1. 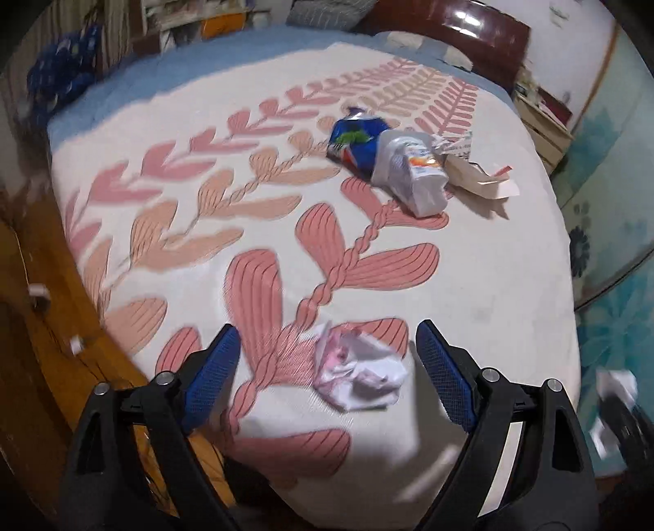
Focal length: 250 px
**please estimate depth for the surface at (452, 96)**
It's about 21.5 inches away.

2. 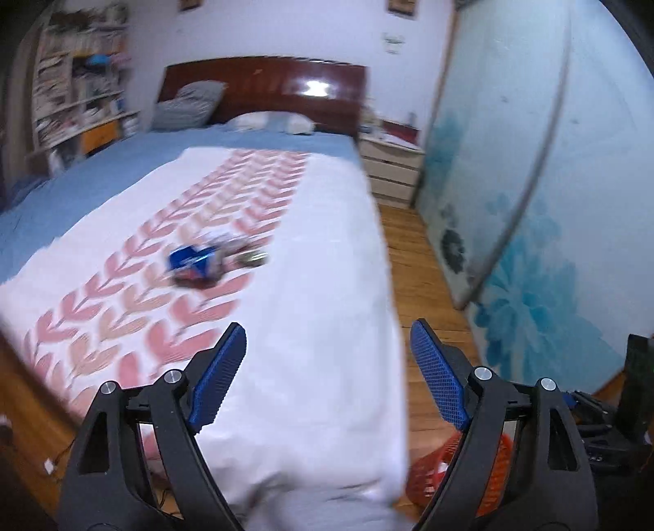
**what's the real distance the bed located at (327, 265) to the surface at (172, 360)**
About 12.0 inches.

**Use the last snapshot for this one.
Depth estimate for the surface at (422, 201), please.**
Its depth is about 72.5 inches.

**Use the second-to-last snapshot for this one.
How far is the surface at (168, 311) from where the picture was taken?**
I'd estimate 4.5 inches.

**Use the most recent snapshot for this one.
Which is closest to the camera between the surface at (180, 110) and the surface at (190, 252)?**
Pretty sure it's the surface at (190, 252).

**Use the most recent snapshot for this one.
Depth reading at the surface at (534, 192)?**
Depth: 27.5 inches.

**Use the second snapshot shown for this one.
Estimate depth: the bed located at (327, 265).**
Roughly 18.0 inches.

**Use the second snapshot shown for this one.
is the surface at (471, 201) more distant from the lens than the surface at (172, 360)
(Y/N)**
Y.

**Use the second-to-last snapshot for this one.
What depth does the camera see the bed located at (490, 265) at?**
That's 6.8 inches.

